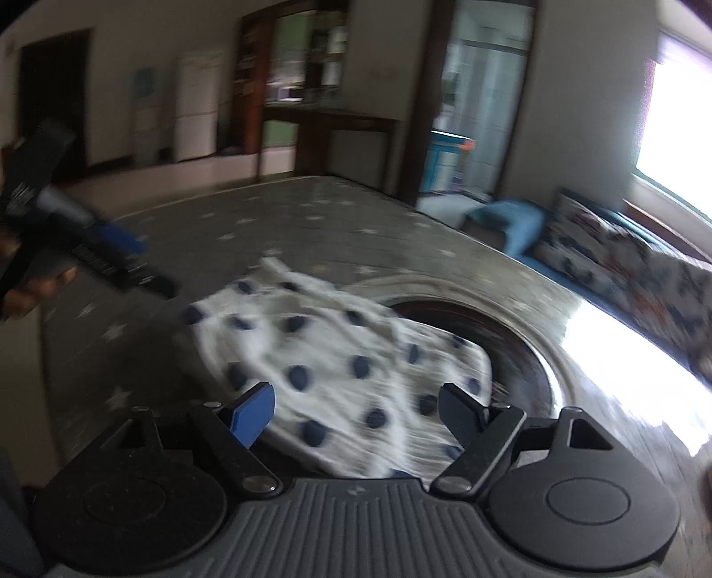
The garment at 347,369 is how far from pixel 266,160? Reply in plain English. Roughly 3.89 meters in a straight line.
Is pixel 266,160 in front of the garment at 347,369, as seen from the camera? no
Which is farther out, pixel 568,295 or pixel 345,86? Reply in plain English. Pixel 345,86 sits farther back.
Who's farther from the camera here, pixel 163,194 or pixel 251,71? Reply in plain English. Pixel 251,71 is more distant.
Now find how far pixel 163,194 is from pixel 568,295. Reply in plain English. The distance is about 3.27 meters.
